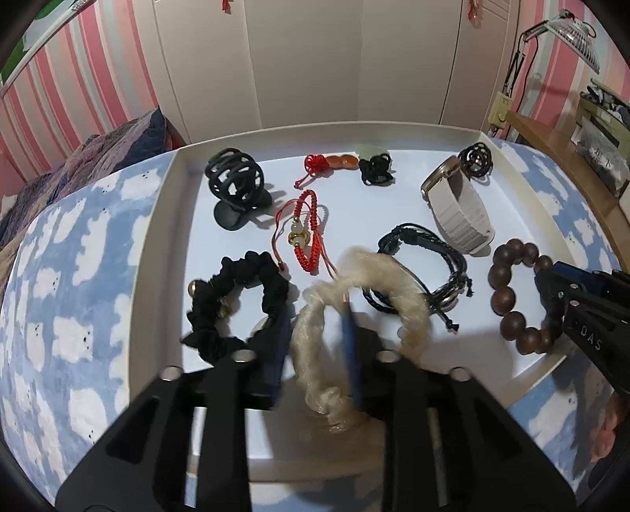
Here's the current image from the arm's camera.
The z-distance from the camera to the cream scrunchie seen at [377, 284] is 113 millimetres.
The nearer to the camera, of the surface at [477, 122] and the surface at [156, 226], is the surface at [156, 226].
Comparing how far the white tray seen at [157, 244] and the surface at [191, 420] are from the camera, the nearer is the surface at [191, 420].
Depth-wise, the surface at [504, 203] exceeds the black scrunchie seen at [236, 303] by 51 millimetres.
From where the picture was taken, the surface at [409, 289] is about 111 millimetres away.
